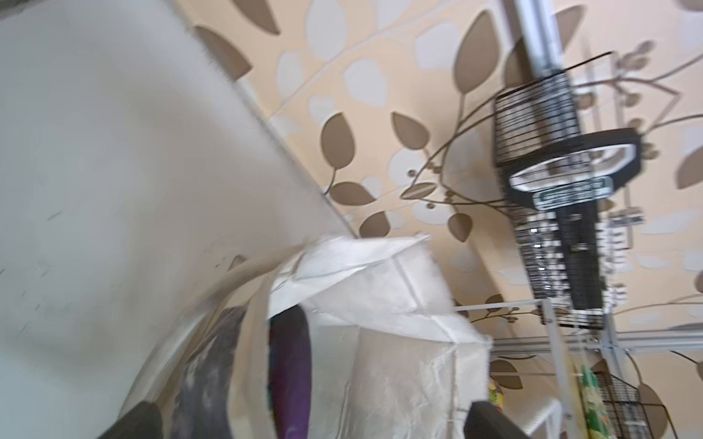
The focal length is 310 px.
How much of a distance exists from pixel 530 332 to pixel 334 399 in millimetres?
748

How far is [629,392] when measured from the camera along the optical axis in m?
0.752

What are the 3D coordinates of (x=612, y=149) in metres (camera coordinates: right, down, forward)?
(0.275, -0.068, 0.372)

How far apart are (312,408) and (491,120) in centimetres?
48.8

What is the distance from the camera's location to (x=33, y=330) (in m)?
0.238

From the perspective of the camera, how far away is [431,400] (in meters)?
0.321

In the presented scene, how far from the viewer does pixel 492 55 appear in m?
0.479

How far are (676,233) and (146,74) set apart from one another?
2.951ft

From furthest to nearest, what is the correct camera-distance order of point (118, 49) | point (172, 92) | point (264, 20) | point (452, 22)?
point (264, 20)
point (452, 22)
point (172, 92)
point (118, 49)

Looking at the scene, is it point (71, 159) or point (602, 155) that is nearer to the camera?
point (71, 159)

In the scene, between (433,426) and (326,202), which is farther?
(326,202)

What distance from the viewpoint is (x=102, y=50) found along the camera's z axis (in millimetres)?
360

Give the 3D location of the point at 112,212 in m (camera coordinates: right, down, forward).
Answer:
(-0.267, -0.008, 0.318)

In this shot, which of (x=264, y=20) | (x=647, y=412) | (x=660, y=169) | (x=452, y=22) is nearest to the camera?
(x=452, y=22)

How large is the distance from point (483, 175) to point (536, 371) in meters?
0.621

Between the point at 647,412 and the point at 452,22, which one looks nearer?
the point at 452,22

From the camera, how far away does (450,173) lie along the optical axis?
0.619 m

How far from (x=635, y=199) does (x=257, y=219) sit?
64.1 cm

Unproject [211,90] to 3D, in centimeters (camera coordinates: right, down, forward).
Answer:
(-22.7, -19.2, 48.8)

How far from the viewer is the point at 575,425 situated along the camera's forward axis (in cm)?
41.0

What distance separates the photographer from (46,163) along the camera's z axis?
28.1 centimetres

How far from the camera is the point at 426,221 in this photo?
70.8 centimetres

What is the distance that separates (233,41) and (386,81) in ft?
0.862
